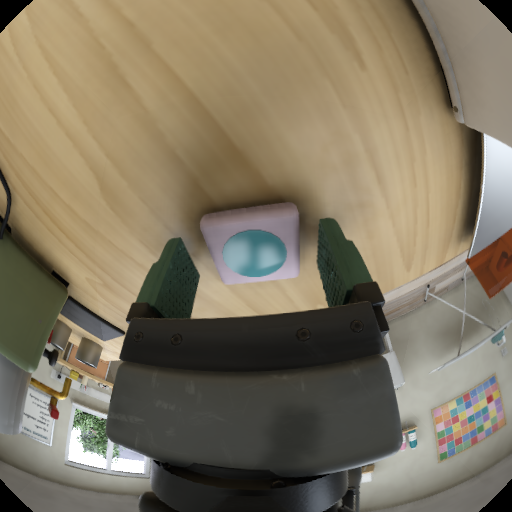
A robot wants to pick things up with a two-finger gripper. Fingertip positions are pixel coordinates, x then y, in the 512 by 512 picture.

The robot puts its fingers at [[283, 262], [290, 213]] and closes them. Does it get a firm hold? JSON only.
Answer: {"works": false, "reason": "too_narrow"}

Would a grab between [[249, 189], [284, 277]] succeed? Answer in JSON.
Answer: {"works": true}

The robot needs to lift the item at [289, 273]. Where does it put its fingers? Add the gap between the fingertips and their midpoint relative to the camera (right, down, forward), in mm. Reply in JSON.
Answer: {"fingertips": [[198, 250], [314, 236]], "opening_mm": 82, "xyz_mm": [-1, -9, 139]}

